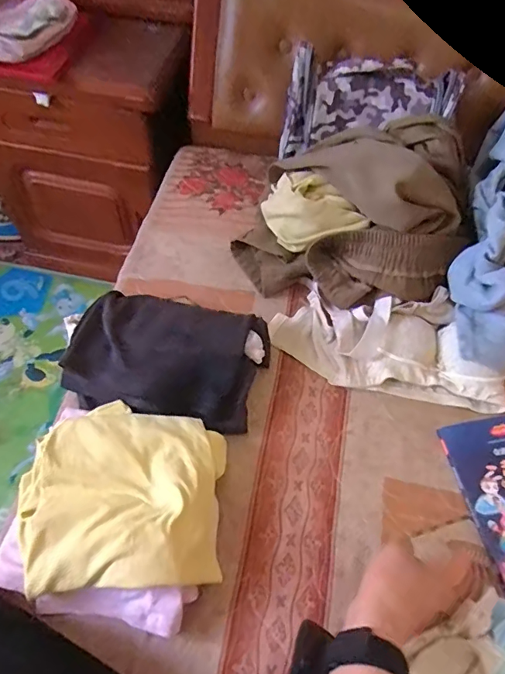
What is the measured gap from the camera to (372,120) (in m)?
0.73

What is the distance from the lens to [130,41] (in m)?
0.96

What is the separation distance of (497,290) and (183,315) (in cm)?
41.0

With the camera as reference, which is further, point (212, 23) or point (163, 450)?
point (212, 23)

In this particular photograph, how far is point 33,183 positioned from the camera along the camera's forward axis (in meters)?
1.16

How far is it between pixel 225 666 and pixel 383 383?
372mm

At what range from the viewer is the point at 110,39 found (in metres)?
0.94

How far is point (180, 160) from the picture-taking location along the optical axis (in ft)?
2.96

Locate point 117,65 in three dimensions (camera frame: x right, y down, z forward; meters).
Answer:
(-0.277, -0.556, 0.972)

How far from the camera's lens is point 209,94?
853 mm

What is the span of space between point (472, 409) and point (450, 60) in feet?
1.80

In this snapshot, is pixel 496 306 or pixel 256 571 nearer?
pixel 256 571

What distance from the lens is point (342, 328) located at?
2.158ft

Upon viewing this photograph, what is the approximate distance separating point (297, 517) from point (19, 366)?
0.89 metres

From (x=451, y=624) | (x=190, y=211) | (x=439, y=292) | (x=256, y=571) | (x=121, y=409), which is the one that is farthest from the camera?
(x=190, y=211)

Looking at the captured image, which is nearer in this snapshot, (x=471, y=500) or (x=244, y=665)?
(x=244, y=665)

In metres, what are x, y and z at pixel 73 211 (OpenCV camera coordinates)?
(-0.479, -0.338, 1.275)

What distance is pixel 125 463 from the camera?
0.52 meters

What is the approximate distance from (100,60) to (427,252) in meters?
0.75

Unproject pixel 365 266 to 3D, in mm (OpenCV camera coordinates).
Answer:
(159, -98, 664)

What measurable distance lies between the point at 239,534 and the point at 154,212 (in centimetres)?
54.0

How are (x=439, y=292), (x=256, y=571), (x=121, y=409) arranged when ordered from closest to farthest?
(x=256, y=571) → (x=121, y=409) → (x=439, y=292)

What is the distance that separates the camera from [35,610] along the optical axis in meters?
0.48
